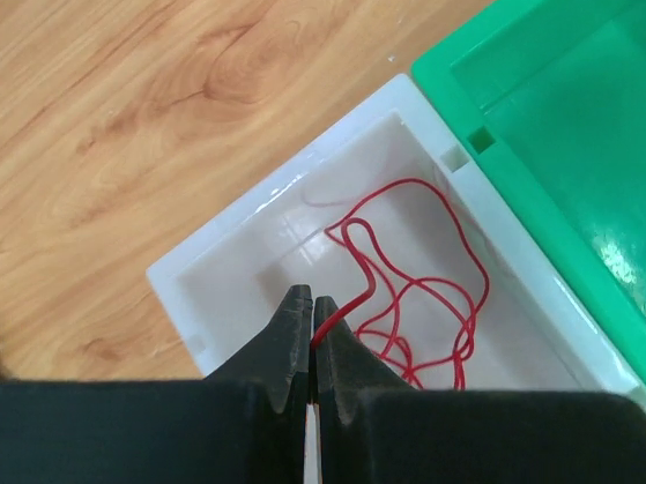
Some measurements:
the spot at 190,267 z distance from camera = 18.6 cm
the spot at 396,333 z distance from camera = 23.8 cm
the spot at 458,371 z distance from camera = 22.9 cm
